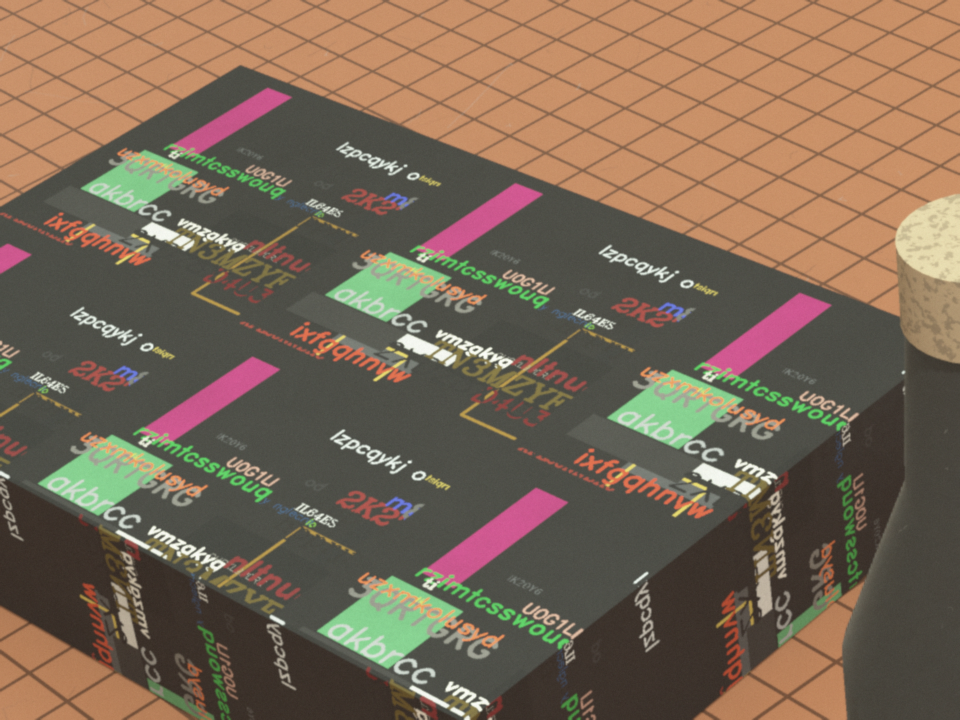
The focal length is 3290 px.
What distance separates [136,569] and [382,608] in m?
0.07

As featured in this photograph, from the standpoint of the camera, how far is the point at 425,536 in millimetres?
821

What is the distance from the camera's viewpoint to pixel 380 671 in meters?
0.78

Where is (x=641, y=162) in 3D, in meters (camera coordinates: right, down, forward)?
(0.052, -0.064, 1.061)

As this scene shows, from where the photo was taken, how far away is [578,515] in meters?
0.82

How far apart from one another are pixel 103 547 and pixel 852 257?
0.893ft

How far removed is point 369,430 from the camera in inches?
33.93

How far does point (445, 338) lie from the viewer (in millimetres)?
893

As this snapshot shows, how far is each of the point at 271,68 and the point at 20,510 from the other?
313 mm

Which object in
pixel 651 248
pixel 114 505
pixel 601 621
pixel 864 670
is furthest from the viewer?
pixel 651 248

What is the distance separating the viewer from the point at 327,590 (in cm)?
80.8

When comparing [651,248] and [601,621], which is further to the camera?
[651,248]

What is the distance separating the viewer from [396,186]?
0.96 metres

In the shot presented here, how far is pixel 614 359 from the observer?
87.5 cm

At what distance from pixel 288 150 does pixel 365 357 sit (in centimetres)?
11.9

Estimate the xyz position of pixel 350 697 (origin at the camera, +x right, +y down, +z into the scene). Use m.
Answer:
(-0.031, 0.081, 0.793)

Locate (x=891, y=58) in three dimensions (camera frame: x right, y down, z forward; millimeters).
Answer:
(137, -101, 1096)

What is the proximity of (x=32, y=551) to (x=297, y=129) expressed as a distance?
0.603 ft

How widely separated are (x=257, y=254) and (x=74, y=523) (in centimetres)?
12.4

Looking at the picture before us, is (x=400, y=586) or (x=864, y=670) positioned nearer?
(x=864, y=670)

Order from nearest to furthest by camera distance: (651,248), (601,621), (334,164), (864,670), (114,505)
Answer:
(864,670) → (601,621) → (114,505) → (651,248) → (334,164)

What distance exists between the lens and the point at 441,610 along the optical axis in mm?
795

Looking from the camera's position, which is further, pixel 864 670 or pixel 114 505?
pixel 114 505
